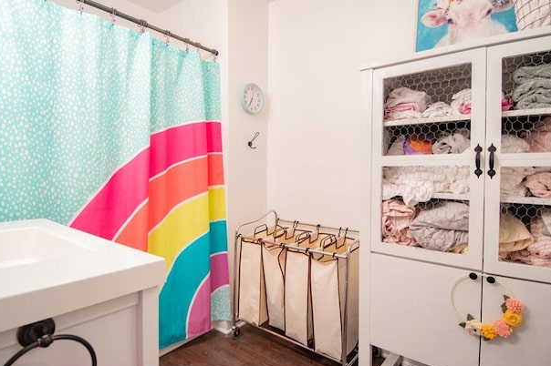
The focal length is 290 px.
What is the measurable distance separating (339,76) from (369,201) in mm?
981

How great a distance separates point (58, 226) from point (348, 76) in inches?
69.7

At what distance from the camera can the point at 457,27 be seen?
1.50m

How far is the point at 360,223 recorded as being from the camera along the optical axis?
1.47 meters

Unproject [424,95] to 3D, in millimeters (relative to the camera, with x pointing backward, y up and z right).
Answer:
(-1382, 426, 722)

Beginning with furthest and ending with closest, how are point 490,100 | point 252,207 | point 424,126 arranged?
point 252,207 > point 424,126 > point 490,100

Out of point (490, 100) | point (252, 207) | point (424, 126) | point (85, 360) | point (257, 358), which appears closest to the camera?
point (85, 360)

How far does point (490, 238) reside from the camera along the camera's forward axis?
1.14m

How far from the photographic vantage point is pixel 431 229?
4.26 feet

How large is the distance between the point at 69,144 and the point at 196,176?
0.71 metres

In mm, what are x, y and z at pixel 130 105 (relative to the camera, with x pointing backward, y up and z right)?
(-1630, 437, -808)

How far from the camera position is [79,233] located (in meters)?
0.96

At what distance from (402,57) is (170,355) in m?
2.14

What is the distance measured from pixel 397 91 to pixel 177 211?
4.78ft

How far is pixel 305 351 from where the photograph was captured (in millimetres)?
1838

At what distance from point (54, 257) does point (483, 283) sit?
1.57 meters

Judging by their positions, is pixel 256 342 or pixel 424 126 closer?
pixel 424 126

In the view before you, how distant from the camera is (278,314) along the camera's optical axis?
1.84 metres

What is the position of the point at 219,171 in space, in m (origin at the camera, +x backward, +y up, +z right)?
(-2.05, 0.08, -0.39)

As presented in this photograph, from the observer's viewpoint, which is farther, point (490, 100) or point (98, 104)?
point (98, 104)

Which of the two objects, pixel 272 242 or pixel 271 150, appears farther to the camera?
pixel 271 150

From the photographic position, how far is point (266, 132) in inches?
92.4

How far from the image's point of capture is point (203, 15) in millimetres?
2145
